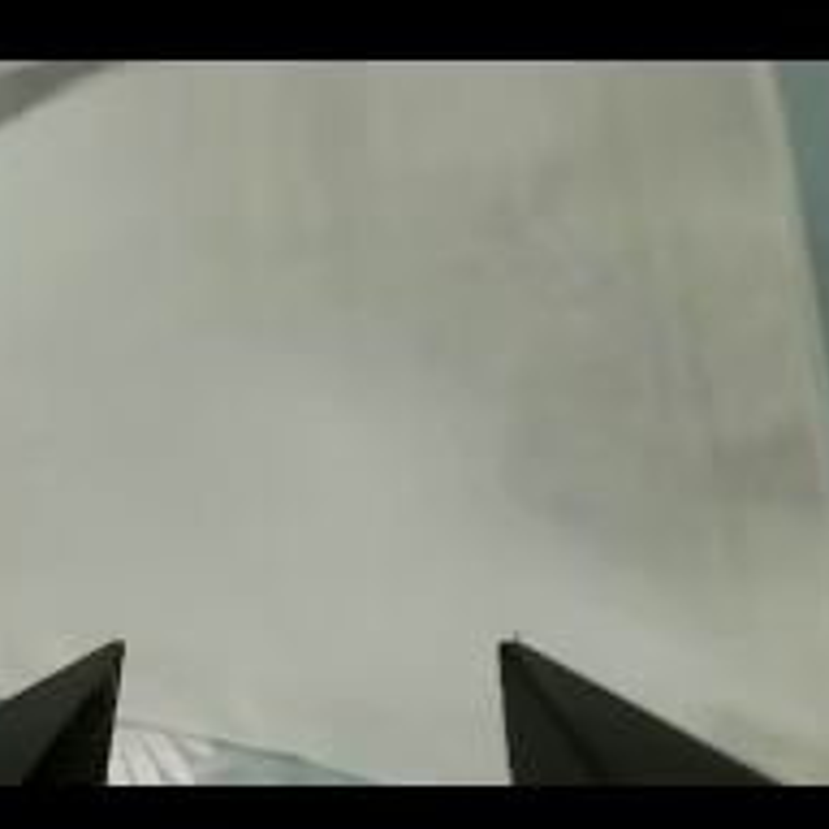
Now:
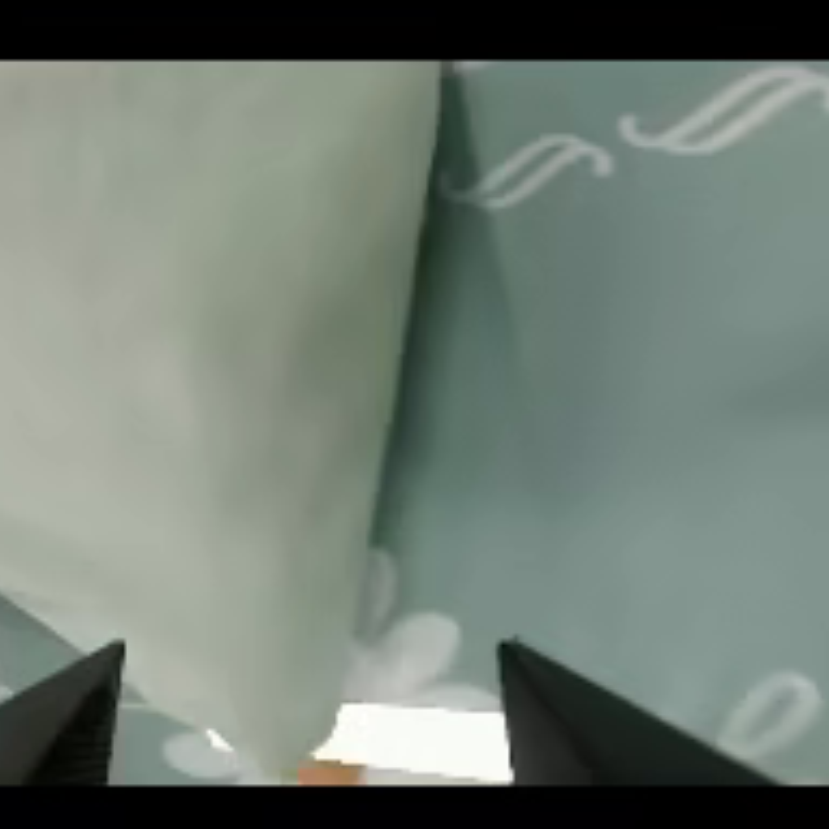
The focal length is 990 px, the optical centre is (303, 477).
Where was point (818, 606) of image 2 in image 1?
[328, 509]
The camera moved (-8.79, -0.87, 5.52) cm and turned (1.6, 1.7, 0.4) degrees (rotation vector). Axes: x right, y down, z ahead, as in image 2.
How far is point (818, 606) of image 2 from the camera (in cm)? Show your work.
Match in image 1: (328, 509)
Lens distortion: small
Corrected for the turn = (328, 509) rotated by (-1.6, -1.7, -0.4) degrees = (299, 537)
Disparity in x = 299 - 818 = -519 px
Pixels from centre = 299 - 303 = -4 px
Depth = (focal length * move right - pixels from centre * move ahead) / disparity = (990 * (-8.79) - (-4) * 5.52) / (-519) = (-8702.1 - (-22.08)) / (-519) = -8680.02 / (-519) = 16.7 cm
